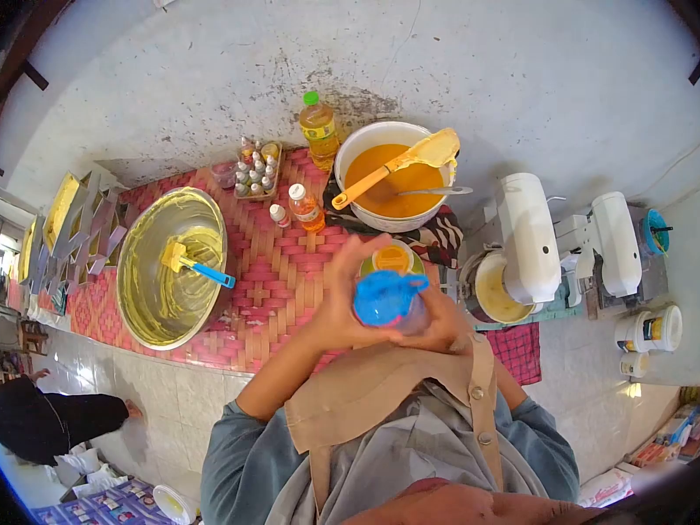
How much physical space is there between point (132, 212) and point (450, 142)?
1014mm

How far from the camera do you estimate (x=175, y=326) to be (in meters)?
0.603

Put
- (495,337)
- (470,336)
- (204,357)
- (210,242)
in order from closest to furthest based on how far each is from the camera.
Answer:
(470,336)
(204,357)
(210,242)
(495,337)

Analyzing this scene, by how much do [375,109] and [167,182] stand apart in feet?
2.474

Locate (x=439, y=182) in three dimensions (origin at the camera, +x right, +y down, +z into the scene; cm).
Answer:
(21.1, -18.9, 59.0)

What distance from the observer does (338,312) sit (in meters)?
0.287

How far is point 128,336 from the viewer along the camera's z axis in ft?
2.086

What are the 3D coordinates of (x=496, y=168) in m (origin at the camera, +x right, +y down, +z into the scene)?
(0.517, -0.331, 0.803)

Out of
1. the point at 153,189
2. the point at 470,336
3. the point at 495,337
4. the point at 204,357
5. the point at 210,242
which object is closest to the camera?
the point at 470,336

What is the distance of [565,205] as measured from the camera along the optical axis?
0.837m

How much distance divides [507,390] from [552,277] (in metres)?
0.452

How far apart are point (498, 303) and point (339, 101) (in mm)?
912

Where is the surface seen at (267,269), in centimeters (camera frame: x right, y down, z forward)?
(-20.2, 1.6, 63.5)

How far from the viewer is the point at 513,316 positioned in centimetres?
81.5

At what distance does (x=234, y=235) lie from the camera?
2.147 feet

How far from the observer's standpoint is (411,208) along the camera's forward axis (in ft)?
1.978

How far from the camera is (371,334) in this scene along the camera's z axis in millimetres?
279

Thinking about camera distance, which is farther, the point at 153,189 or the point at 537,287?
the point at 153,189

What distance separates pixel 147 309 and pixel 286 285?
0.425 m

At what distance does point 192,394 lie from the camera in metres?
1.305

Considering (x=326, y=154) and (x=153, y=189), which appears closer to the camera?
(x=326, y=154)

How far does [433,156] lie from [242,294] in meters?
0.547
